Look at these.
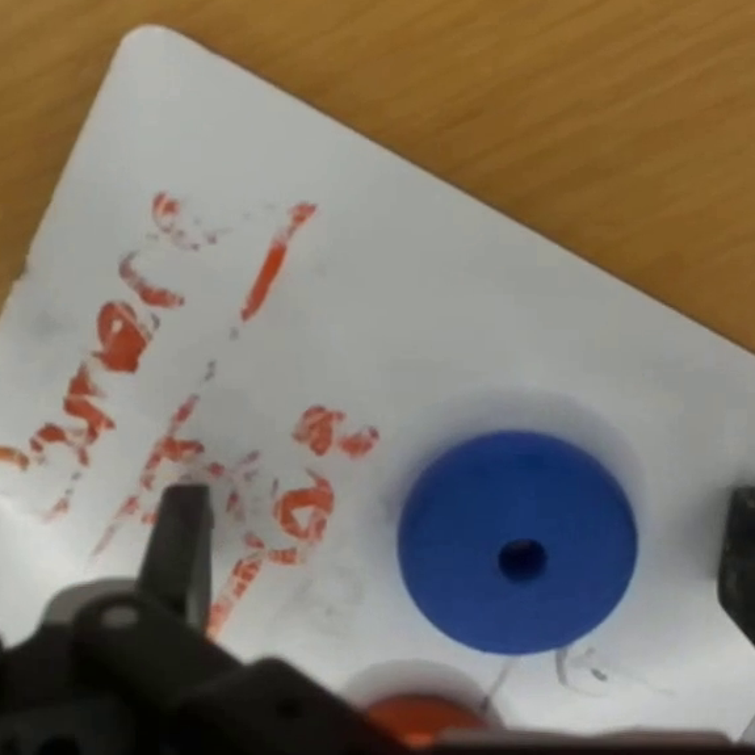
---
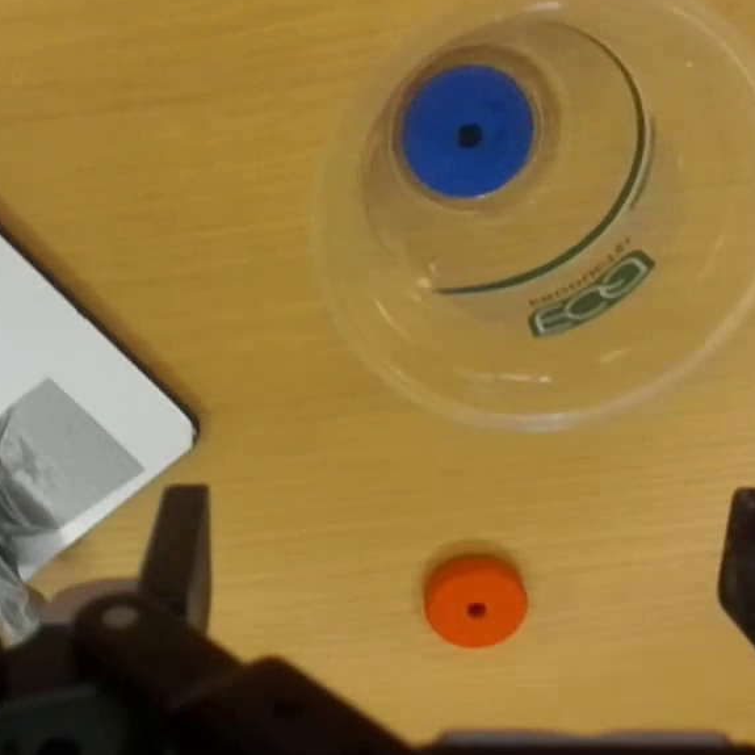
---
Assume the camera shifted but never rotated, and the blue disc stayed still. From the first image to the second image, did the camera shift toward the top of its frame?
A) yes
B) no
B)
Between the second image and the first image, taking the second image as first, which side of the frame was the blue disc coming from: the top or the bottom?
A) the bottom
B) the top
B)
